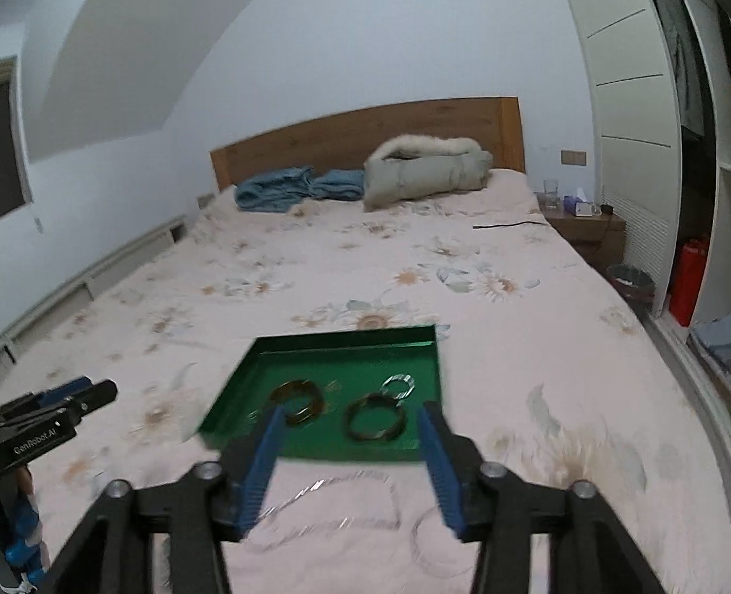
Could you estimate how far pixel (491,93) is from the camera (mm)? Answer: That's 1357 millimeters.
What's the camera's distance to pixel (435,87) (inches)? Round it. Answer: I'd estimate 56 inches.
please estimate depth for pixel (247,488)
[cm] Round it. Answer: Around 7 centimeters.
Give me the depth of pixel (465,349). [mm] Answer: The depth is 455 millimeters.
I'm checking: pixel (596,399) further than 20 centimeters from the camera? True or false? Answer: True
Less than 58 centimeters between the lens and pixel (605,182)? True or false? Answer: False
